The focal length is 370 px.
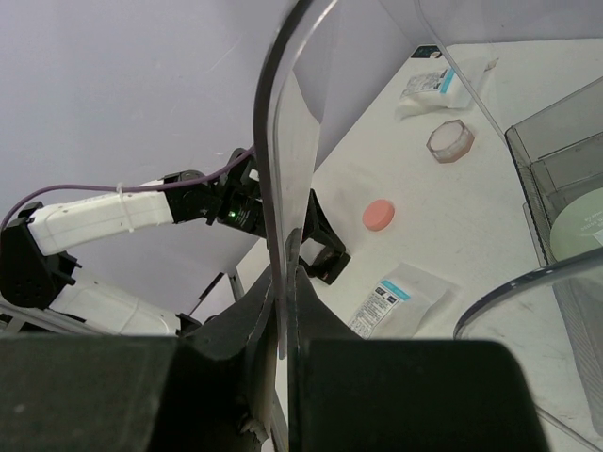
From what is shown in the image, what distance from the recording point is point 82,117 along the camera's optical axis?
0.721 metres

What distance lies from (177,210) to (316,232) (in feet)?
0.692

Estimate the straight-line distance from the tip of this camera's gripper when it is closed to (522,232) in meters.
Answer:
0.390

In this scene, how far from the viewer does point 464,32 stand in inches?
27.59

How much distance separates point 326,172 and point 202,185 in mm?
396

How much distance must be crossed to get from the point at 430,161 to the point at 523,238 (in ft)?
0.761

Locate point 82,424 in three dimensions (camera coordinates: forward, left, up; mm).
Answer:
(29, 18, -16)

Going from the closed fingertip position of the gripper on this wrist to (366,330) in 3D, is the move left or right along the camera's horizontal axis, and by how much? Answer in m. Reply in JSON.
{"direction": "right", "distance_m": 0.089}

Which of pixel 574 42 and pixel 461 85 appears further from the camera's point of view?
pixel 461 85

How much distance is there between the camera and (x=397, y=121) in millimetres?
757

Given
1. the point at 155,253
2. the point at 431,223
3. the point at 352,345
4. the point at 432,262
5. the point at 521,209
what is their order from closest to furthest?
the point at 352,345 → the point at 521,209 → the point at 432,262 → the point at 431,223 → the point at 155,253

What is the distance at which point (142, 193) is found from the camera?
1.671 ft

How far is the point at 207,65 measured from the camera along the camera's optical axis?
0.759 m

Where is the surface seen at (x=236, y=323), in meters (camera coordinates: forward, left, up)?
(0.085, 0.015, -0.021)

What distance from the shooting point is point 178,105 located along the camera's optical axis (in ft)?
2.535

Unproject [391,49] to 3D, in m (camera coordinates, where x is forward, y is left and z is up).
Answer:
(0.875, -0.214, 0.436)

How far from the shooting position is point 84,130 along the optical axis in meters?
0.732

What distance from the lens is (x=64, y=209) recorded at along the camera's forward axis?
488mm

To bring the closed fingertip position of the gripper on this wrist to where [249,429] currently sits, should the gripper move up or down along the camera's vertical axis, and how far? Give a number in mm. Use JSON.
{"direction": "down", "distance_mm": 18}

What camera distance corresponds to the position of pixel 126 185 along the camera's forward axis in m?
0.805

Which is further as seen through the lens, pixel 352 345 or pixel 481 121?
pixel 481 121

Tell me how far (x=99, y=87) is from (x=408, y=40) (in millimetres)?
694

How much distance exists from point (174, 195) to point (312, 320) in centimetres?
47.4

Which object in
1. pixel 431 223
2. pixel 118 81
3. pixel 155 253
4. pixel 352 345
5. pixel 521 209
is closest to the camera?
pixel 352 345

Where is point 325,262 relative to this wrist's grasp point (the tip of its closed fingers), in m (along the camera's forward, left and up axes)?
(0.503, -0.048, -0.037)

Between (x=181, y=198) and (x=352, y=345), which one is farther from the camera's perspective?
(x=181, y=198)

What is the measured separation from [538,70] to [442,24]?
0.860 feet
